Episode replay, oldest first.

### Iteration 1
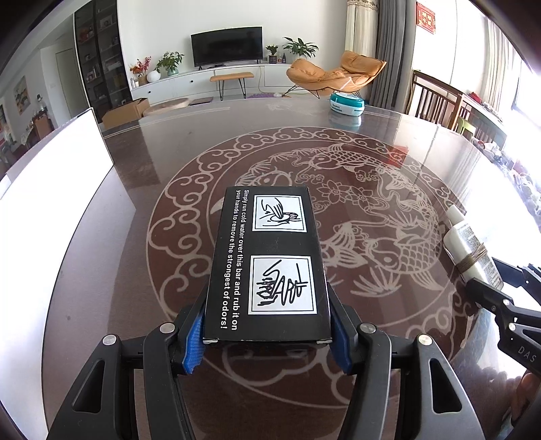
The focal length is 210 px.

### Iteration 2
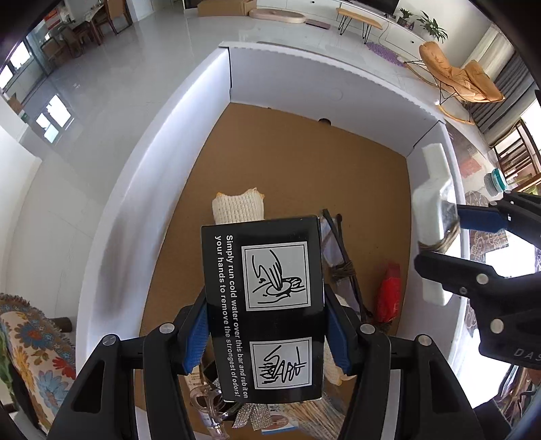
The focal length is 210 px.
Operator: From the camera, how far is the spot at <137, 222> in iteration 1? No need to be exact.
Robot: 165 mm
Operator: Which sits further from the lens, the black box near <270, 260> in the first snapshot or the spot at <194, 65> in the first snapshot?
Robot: The spot at <194, 65> in the first snapshot
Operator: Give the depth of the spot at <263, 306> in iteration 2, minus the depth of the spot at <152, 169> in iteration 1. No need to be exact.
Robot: -127 mm
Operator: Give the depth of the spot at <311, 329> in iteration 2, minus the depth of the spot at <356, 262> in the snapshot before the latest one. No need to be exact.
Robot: -47 mm
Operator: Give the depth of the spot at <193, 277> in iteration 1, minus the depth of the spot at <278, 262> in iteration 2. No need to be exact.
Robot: 35 mm
